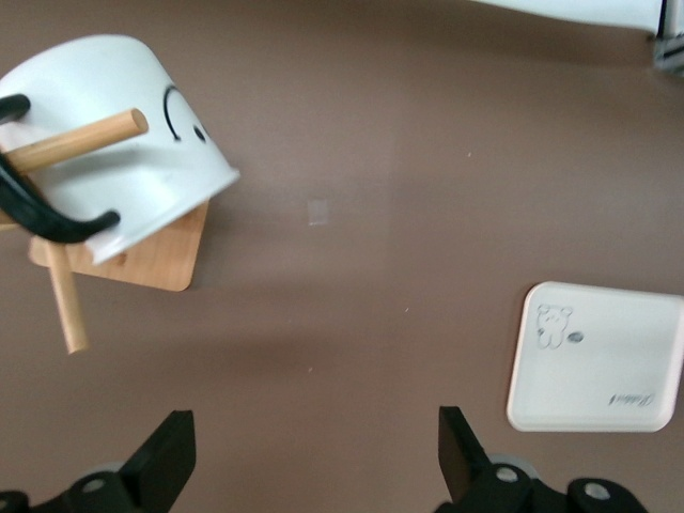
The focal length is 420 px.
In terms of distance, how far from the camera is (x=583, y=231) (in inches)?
23.65

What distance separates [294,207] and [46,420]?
0.366m

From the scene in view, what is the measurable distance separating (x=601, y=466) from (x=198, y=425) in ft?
2.018

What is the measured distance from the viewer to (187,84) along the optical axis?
0.459m

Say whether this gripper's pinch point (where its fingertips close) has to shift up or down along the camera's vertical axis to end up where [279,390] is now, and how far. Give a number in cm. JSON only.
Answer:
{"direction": "down", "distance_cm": 10.0}

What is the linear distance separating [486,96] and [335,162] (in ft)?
0.742

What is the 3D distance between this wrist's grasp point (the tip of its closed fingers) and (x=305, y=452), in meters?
0.415

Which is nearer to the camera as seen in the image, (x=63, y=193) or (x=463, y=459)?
(x=463, y=459)

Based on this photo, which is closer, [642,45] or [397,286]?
[397,286]

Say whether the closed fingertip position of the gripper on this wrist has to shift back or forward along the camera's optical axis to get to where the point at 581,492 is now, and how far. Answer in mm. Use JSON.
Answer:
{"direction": "back", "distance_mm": 68}

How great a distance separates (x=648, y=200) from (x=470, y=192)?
30.1cm

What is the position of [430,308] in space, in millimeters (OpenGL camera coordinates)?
(113, -63, -555)

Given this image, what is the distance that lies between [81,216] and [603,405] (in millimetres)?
731

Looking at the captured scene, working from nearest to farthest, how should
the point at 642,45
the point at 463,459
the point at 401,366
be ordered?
1. the point at 463,459
2. the point at 401,366
3. the point at 642,45

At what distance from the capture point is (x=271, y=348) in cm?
50.9

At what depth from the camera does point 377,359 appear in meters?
0.544

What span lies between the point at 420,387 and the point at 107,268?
1.355ft

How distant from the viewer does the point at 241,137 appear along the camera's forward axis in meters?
0.478

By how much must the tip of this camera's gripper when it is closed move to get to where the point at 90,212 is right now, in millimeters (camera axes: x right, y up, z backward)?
(-106, 84, -23)

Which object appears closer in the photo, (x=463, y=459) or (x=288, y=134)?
(x=463, y=459)

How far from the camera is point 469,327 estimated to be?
57.2 centimetres

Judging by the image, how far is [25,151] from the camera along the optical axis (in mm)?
155

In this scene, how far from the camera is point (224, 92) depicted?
1.538ft

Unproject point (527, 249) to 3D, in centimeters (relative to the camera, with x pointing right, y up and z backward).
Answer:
(25.6, 1.6, -58.1)

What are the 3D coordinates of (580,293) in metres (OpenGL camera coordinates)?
(0.347, -0.048, -0.607)

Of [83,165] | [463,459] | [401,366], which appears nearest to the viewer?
[463,459]

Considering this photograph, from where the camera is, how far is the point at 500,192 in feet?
1.849
